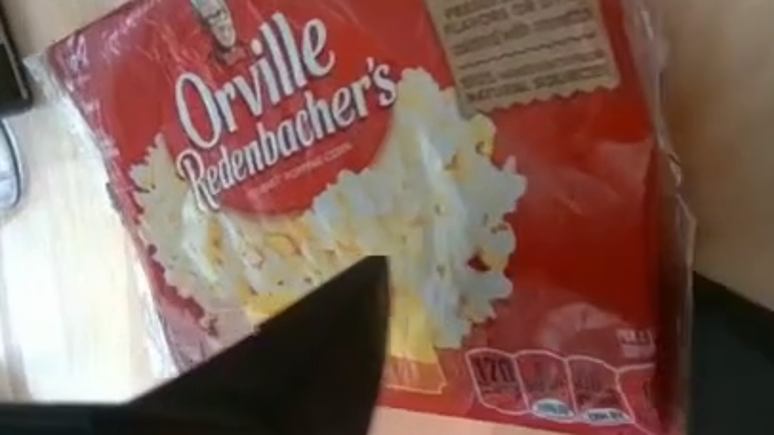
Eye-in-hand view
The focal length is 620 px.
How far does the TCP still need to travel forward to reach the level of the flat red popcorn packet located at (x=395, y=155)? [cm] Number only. 1.2
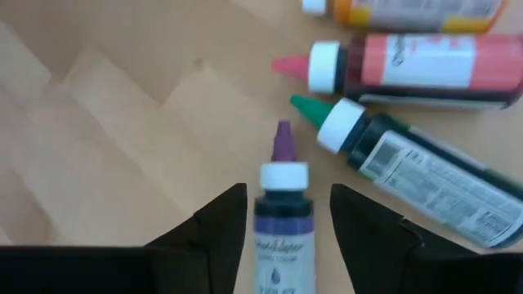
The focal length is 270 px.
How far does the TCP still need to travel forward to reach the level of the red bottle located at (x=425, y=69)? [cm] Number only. 3.4
